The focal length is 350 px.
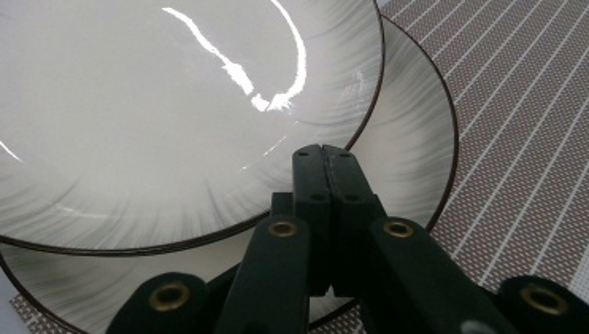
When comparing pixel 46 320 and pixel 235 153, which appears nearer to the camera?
pixel 46 320

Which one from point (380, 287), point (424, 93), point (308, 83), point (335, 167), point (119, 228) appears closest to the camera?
point (380, 287)

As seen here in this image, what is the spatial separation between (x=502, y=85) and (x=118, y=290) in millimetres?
201

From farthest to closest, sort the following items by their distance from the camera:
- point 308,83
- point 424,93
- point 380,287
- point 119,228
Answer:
point 308,83 > point 424,93 > point 119,228 > point 380,287

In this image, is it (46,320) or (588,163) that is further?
(588,163)

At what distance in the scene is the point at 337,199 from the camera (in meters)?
0.080

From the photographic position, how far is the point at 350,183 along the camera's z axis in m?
0.085

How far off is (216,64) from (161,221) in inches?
3.56

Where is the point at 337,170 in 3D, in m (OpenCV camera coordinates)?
(0.011, 0.001, 0.092)

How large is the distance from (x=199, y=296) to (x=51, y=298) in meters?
0.071

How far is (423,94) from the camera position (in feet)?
0.506

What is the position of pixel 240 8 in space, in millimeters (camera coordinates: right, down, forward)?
(-30, -88, 191)

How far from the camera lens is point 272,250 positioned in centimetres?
6.6

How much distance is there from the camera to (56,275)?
0.349 ft

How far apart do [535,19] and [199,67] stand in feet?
0.680

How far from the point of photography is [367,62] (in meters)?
0.160

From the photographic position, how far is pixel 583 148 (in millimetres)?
161

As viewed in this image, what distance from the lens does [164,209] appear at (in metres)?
0.138

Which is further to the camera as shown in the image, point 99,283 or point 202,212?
point 202,212

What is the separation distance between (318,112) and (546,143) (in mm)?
110

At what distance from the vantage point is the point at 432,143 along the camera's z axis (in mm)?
143

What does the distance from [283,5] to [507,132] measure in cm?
13.3

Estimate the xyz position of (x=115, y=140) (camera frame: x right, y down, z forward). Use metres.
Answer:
(-0.084, -0.012, 0.161)
